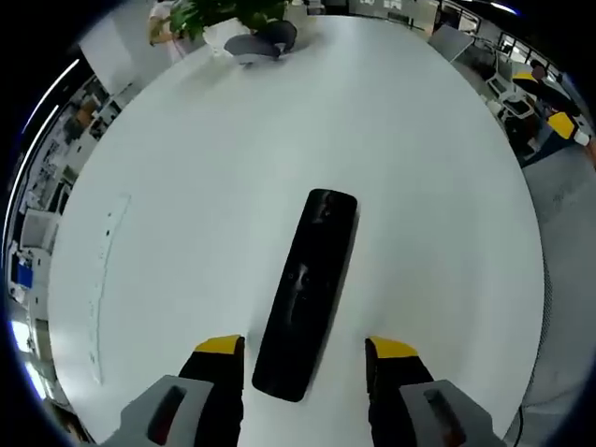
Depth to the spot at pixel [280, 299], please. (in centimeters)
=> about 12.1 centimeters
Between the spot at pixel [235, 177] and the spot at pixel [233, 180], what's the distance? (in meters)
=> about 0.003 meters
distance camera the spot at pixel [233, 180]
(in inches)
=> about 7.2 inches
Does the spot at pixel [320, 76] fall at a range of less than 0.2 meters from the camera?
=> no
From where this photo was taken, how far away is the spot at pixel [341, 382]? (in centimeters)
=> about 10.4 centimeters
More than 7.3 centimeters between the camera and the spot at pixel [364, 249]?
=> yes
